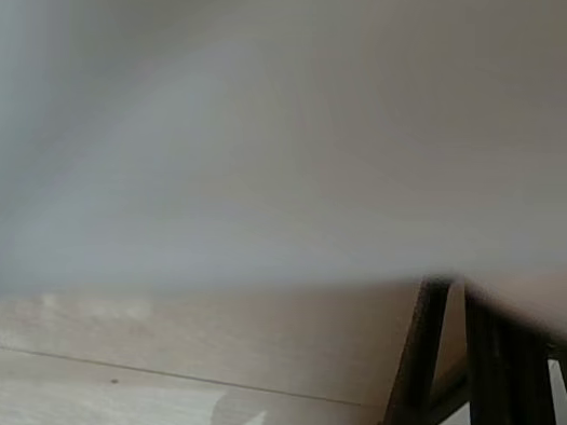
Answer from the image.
Question: Along the viewing direction, how far away is the point at [226, 305]?
Answer: 74.9 cm

Question: distance between the point at [380, 353] and the point at [376, 351]?
Answer: 0.5 cm

Question: How far from the camera would you say the point at [376, 351] is?
Answer: 73.9 cm

Question: How far does the camera sit from the point at [197, 341]?
Answer: 75.9 cm

Question: Tell me the distance between the camera and the point at [380, 353].
Answer: 73.7 cm

Question: Estimate the camera's range to the point at [278, 362].
Answer: 75.2 cm

Question: the point at [253, 367] further than 100 cm from cam
(yes/no)
Answer: No

Question: Need depth of the point at [4, 366] from the camera.
Answer: 78.6 cm

